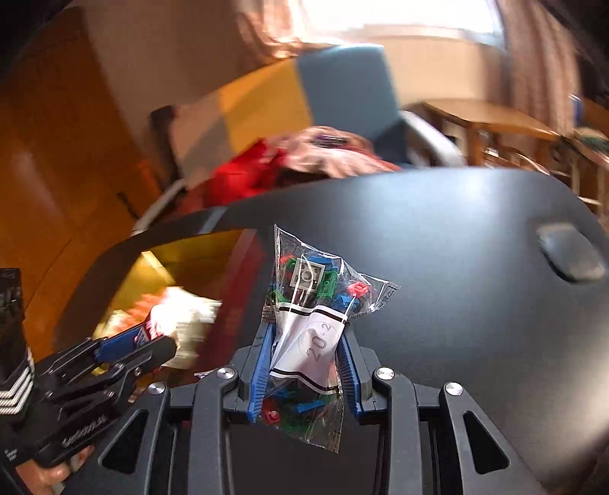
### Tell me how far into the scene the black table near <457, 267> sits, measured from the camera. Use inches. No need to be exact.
~9 inches.

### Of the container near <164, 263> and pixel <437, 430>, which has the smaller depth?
Pixel <437, 430>.

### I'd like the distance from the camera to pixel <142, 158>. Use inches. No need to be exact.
~51 inches.

